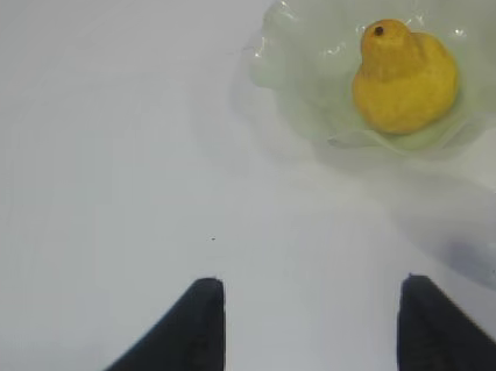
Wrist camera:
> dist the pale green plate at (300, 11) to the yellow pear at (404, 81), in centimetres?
12.8
